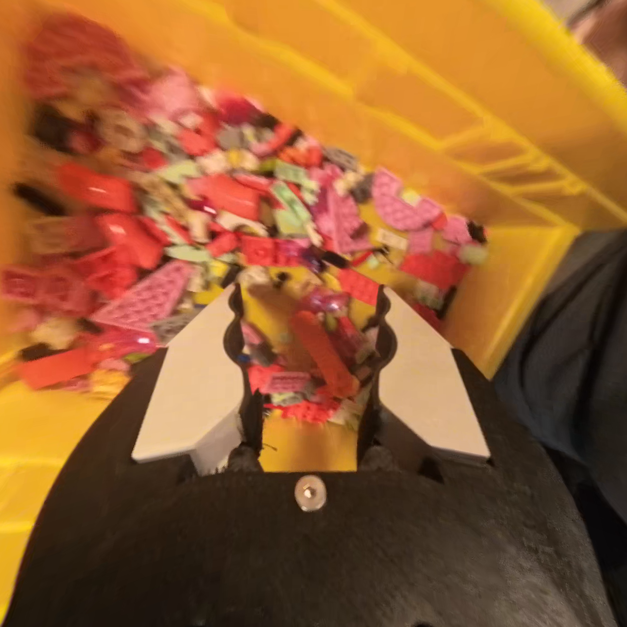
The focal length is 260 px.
Question: what is distance of pixel (518,252) to the camera
I need it in mm. Tell me briefly.
Answer: 167 mm or so.

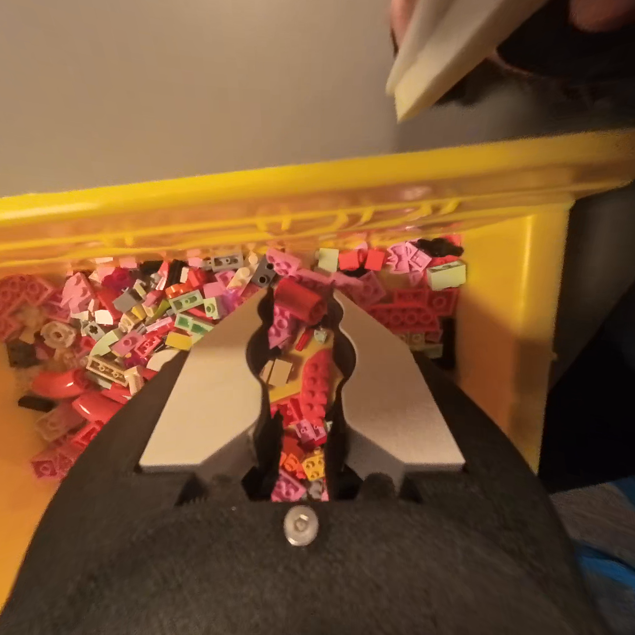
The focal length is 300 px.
Question: what is distance of pixel (91,4) to the camera
I need it in mm. Tell me briefly.
Answer: 134 mm or so.

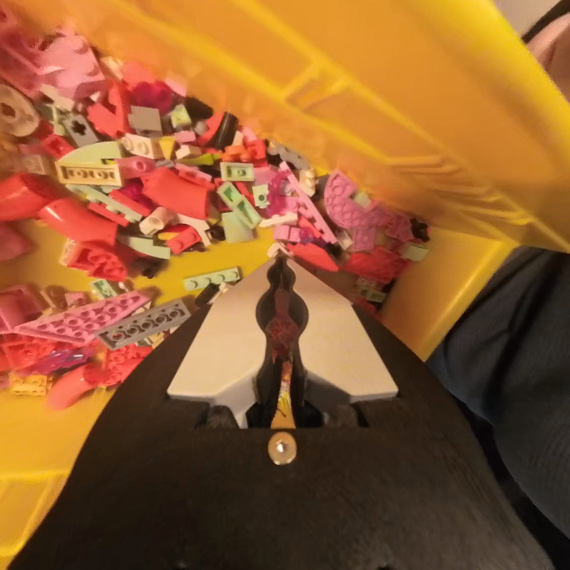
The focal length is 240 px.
Question: what is distance of pixel (517,300) to the camera
I need it in mm. Tell me briefly.
Answer: 232 mm or so.

